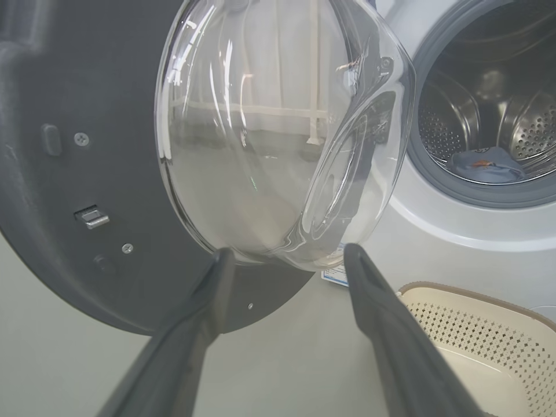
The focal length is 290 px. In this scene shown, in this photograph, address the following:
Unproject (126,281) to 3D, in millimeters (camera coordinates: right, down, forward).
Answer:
(-90, 44, 173)

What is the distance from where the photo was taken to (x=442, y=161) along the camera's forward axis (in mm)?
455

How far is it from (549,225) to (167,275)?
549mm

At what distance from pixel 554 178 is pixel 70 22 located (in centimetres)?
56.8

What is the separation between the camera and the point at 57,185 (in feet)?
0.448

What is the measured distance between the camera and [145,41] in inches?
5.51

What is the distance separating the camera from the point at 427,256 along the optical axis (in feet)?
1.752

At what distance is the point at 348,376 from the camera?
498 mm

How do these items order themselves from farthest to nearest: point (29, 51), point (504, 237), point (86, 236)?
point (504, 237)
point (86, 236)
point (29, 51)

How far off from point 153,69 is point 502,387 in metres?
0.661

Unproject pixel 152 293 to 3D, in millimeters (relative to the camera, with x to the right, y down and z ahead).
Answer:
(-81, 55, 187)

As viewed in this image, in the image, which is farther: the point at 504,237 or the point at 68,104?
the point at 504,237

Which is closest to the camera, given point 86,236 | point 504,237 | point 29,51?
point 29,51

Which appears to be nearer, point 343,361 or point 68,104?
point 68,104

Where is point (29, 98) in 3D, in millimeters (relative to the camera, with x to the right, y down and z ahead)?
(-105, -47, 120)

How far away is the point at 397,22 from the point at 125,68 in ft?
1.316

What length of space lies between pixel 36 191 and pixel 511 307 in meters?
0.632

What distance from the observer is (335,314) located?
1.997 feet

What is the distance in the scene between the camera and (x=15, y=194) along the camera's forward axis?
130mm

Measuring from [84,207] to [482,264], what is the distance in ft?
1.925

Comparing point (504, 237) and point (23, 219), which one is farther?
point (504, 237)

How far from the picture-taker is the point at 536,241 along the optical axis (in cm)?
42.2

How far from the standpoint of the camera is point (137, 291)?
17.9 cm
